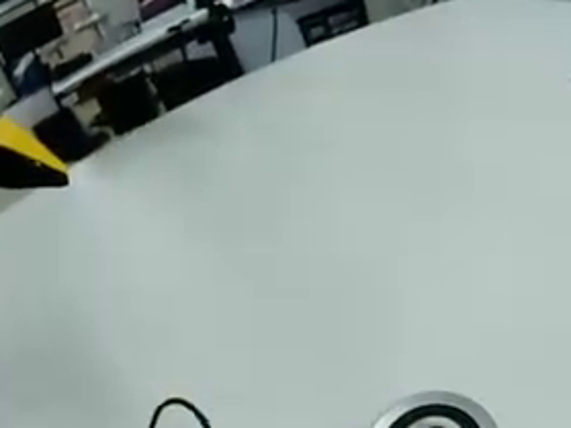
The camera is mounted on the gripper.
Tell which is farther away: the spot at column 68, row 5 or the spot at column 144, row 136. the spot at column 68, row 5
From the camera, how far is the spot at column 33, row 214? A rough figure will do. It's 41cm away.
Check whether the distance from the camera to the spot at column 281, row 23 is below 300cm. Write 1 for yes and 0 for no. 1
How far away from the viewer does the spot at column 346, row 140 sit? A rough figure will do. Estimated at 33cm.
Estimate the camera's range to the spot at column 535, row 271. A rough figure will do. I'd estimate 17cm.
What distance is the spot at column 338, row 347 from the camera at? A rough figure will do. Looks like 17cm.
